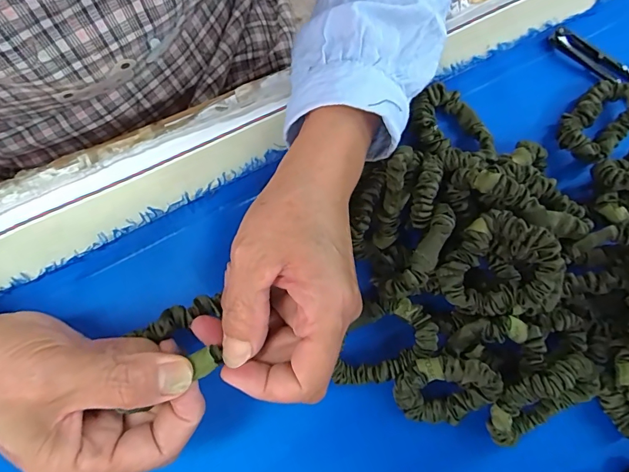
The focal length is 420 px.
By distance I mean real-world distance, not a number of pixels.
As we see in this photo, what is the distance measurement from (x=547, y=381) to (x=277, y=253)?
17.8 cm

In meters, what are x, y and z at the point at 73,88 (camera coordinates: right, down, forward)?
(-0.150, -0.092, 0.259)

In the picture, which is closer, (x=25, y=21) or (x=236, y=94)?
(x=25, y=21)

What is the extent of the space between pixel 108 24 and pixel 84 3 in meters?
0.016

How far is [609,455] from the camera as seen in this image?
0.274 m

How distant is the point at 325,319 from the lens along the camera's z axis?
7.63 inches

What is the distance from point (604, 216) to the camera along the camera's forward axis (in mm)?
282

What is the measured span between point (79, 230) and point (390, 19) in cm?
24.3

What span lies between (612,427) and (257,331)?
0.250 metres

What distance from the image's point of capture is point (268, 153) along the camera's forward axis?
29.7 cm

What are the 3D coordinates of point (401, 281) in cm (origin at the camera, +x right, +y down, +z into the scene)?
(5.2, 2.7, 24.7)

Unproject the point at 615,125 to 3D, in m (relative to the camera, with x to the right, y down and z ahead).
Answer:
(0.223, -0.082, 0.308)

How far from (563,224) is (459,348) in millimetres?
105

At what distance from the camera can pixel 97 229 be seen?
0.277 m

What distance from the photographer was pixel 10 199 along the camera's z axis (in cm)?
28.1

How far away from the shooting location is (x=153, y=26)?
24.9 centimetres

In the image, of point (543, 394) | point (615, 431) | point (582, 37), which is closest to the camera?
point (543, 394)

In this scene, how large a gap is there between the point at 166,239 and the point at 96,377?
0.120 metres

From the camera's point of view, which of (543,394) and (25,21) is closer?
(25,21)

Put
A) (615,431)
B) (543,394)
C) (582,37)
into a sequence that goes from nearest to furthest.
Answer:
(543,394) < (615,431) < (582,37)

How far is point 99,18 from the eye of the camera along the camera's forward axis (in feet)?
0.746

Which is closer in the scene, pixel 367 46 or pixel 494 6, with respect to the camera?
pixel 367 46

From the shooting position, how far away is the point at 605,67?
31.8cm
